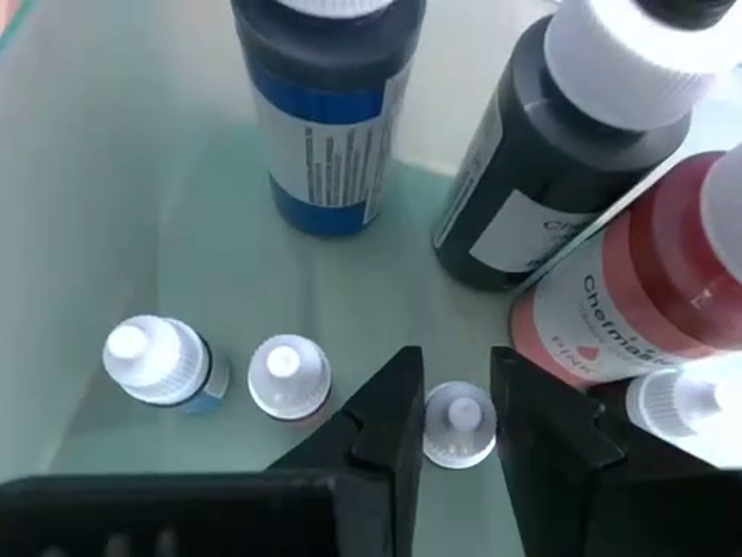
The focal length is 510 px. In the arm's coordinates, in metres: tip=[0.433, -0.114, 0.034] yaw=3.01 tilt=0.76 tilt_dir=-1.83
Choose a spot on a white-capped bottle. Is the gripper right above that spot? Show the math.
White-capped bottle: at (455, 426)
Going straight down, the gripper lands at: (429, 398)
Error right in the picture ≈ -0.003 m
Error up in the picture ≈ -0.014 m
Picture right, in the arm's axes = (cos(yaw), sin(yaw)) = (cos(3.01), sin(3.01)) = (-0.991, 0.131)
Picture up, in the arm's axes = (-sin(yaw), cos(yaw)) = (-0.131, -0.991)
Move = error right * picture right + error up * picture up = -0.003 * (-0.991, 0.131) + (-0.014) * (-0.131, -0.991) = (0.005, 0.013) m
New position = tip + move = (0.433, -0.114) + (0.005, 0.013) = (0.438, -0.101) m
Length of the move = sqrt(0.005^2 + 0.013^2) = 0.014 m
Lined up (within 0.02 m)? 0.014 < 0.02, so yes
